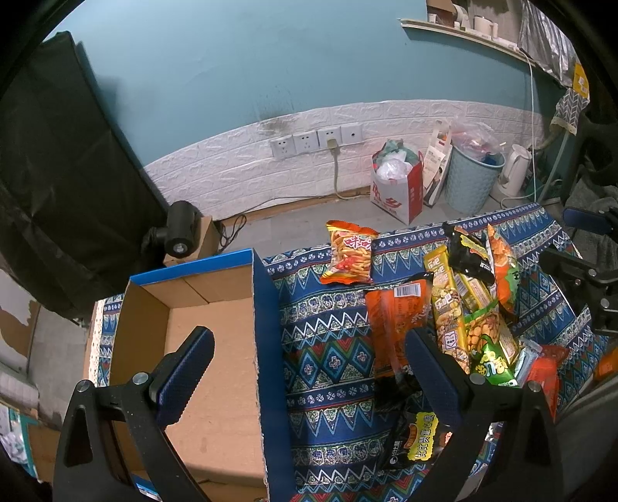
Question: Estimate depth: pixel (117, 269). Measure in millimeters.
Answer: Depth: 573 mm.

Question: From pixel (374, 205), how far is pixel (311, 325) (millimeters)?
Answer: That's roughly 765 mm.

Question: Give me the depth of pixel (227, 431). Measure in millimeters.
Answer: It's 253 mm away.

Question: Between pixel (462, 132) and pixel (374, 205), which is nearer the lens?
Answer: Pixel (462, 132) is the nearer one.

Question: i need the depth for pixel (501, 284)
Measure in millimeters.
Answer: Looks like 266 mm.

Question: Distance from camera: which is greater, pixel (381, 241) or pixel (311, 325)?
Answer: I think pixel (381, 241).

